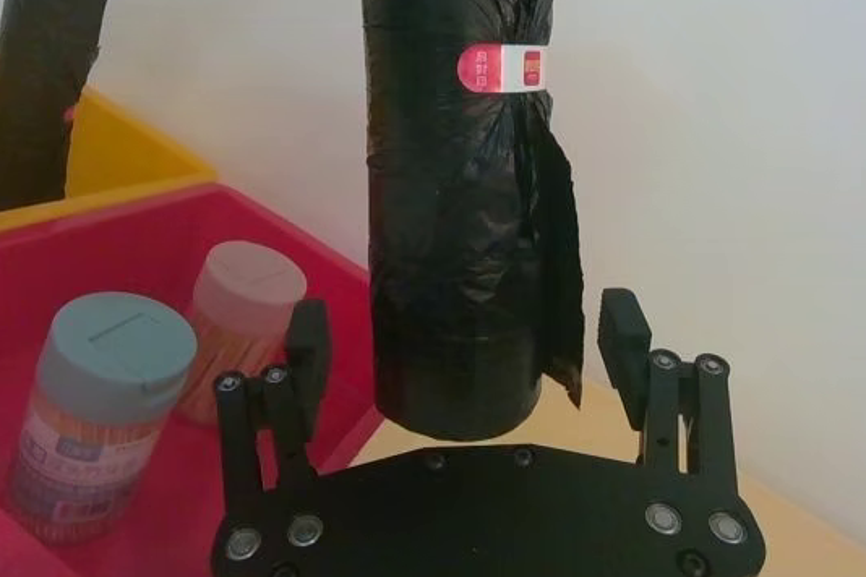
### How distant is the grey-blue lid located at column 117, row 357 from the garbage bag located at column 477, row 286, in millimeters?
146 millimeters

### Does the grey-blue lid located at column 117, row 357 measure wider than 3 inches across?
No

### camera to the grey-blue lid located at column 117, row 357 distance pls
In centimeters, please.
21.7 centimeters

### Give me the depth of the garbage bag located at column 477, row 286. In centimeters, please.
13.8 centimeters

